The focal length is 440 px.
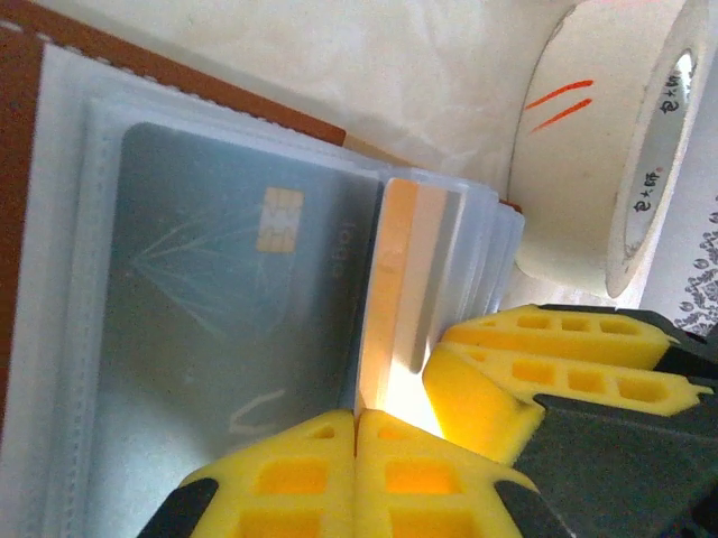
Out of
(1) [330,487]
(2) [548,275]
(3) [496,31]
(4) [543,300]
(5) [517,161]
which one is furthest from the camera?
(4) [543,300]

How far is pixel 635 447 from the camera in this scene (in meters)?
0.089

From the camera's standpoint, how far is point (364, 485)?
2.43 inches

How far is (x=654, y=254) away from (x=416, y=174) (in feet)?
1.916

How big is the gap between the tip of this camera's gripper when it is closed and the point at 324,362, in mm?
17

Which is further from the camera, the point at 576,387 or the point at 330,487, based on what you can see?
the point at 576,387

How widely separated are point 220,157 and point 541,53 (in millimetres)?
136

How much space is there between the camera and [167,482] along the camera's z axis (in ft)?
0.248

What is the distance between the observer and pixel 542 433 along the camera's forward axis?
0.314 feet

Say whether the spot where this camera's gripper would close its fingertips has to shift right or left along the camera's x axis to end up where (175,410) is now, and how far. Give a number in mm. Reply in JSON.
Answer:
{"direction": "left", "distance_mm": 30}

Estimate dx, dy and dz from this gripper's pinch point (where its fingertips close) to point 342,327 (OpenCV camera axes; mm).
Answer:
(-3, -22, 8)

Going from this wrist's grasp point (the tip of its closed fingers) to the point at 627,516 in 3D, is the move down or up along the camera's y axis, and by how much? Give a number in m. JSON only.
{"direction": "down", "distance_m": 0.017}

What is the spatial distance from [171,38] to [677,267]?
65.4 centimetres

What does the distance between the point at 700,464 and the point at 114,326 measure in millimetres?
108

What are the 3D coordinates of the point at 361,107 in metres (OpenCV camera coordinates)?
(0.002, -0.036, 0.096)

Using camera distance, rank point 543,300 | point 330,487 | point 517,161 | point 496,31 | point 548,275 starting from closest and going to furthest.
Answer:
point 330,487 → point 496,31 → point 517,161 → point 548,275 → point 543,300

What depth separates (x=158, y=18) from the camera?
0.061m

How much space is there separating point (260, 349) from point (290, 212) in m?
0.026

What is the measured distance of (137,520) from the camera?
2.88 inches

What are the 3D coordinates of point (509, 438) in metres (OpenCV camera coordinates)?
(0.036, 0.038, 0.100)

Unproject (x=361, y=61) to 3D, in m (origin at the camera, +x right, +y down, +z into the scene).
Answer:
(0.002, -0.044, 0.092)

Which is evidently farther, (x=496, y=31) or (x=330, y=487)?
(x=496, y=31)

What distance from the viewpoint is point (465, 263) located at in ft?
0.425

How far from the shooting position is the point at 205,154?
65 mm

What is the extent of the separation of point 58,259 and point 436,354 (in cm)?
9.7

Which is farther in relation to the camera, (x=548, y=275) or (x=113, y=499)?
(x=548, y=275)

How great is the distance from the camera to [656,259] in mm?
561
